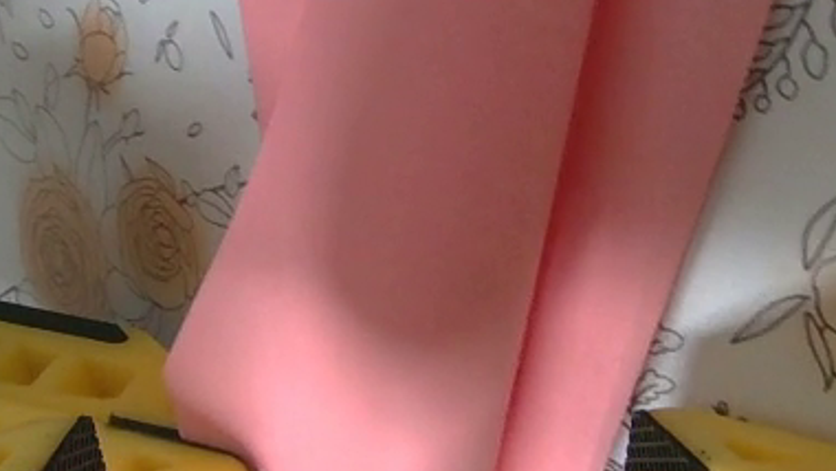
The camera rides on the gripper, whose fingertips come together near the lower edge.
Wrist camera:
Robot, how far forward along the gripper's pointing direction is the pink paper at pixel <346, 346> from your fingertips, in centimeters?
1 centimeter

